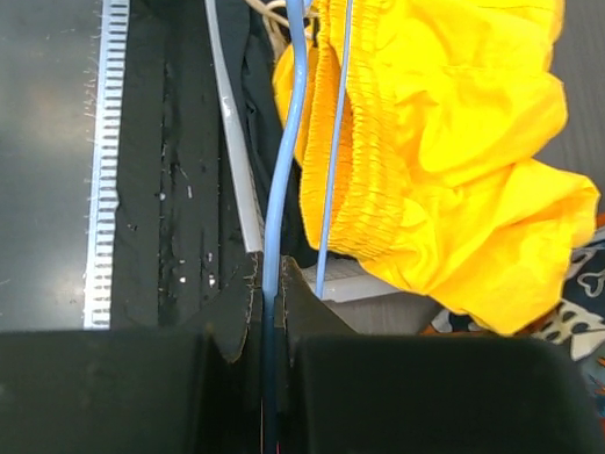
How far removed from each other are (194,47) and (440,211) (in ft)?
1.063

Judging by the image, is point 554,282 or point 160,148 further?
point 160,148

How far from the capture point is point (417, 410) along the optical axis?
3.2 cm

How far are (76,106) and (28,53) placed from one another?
7.9 cm

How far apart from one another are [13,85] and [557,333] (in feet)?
1.793

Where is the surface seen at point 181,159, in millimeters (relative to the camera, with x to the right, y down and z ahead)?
(-126, -70, 468)

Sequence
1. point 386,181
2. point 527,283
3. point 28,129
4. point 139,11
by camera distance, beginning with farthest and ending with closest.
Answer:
point 139,11 → point 28,129 → point 527,283 → point 386,181

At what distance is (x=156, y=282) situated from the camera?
1.447ft

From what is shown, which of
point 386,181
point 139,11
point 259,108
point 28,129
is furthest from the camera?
point 139,11

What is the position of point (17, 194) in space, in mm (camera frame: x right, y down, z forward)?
(-284, -32, 436)

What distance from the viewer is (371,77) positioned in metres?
0.334

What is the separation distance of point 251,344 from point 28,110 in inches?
18.73

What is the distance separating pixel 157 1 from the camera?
49.0cm

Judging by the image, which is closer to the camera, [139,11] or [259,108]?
[259,108]

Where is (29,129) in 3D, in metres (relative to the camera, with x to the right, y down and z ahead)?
(-0.280, -0.100, 0.447)

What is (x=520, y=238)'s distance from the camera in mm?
345

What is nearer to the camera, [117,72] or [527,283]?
[527,283]

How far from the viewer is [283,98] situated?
0.383m

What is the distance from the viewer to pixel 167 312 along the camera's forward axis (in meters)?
0.439

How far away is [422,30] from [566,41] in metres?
0.333

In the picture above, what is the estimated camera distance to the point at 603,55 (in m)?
0.584

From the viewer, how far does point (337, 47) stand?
34.1cm

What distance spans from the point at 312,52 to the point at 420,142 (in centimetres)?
11.4
